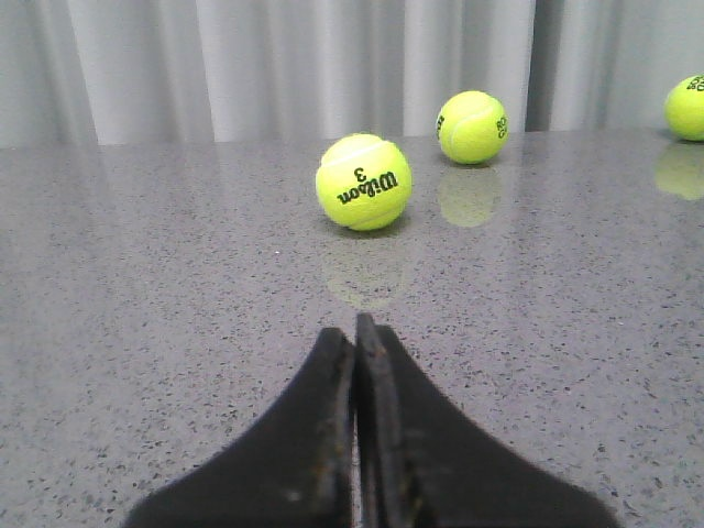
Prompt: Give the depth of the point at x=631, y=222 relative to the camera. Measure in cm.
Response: Roughly 38.0 cm from the viewpoint.

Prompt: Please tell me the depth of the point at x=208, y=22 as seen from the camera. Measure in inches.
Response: About 23.7 in from the camera.

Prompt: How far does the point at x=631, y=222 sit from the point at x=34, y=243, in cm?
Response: Around 42.7 cm, point to point.

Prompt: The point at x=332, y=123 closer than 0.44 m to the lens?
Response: No

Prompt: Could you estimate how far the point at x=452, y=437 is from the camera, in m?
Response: Approximately 0.075 m.

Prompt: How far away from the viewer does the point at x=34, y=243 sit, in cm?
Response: I'd say 39.6 cm.

